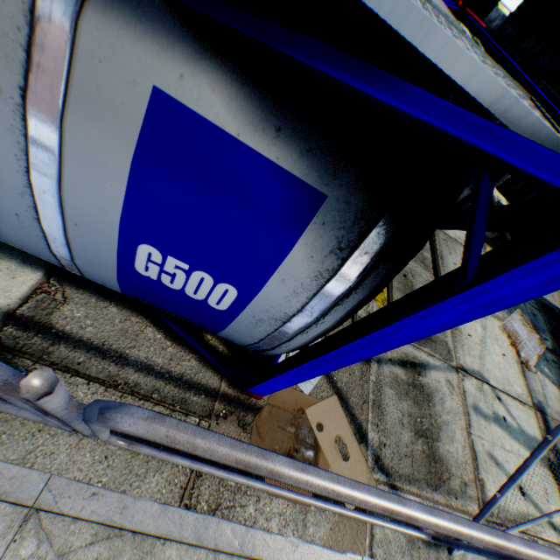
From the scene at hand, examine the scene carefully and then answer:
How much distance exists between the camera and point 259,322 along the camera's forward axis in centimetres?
176

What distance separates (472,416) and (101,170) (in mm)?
5761

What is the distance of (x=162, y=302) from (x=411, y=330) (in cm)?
154

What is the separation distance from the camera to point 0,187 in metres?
1.32

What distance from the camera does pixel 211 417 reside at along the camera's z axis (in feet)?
9.07

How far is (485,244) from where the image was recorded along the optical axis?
831cm

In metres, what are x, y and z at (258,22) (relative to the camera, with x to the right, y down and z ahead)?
(-0.07, -0.81, 0.88)

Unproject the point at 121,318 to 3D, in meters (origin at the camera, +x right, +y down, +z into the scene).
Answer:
(-1.59, 0.38, 2.81)

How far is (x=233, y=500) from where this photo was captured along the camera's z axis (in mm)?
2529

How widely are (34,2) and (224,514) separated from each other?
3344 millimetres

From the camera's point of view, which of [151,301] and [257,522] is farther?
[257,522]

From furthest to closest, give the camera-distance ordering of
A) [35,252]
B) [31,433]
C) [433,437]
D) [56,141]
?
[433,437] > [31,433] > [35,252] > [56,141]

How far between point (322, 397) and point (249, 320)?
217 centimetres

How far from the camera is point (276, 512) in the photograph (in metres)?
2.64

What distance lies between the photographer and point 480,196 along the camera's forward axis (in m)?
0.91

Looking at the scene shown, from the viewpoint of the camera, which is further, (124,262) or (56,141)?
(124,262)

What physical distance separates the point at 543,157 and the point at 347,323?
3572 millimetres

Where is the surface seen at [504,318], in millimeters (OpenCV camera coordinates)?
(5326, 924, 6645)

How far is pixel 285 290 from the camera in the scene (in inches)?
58.4

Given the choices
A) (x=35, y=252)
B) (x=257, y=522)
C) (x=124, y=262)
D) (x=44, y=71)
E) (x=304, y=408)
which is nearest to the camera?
(x=44, y=71)

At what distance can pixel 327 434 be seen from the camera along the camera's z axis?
324cm

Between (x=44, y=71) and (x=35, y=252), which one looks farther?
(x=35, y=252)

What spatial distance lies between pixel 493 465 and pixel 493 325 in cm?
308
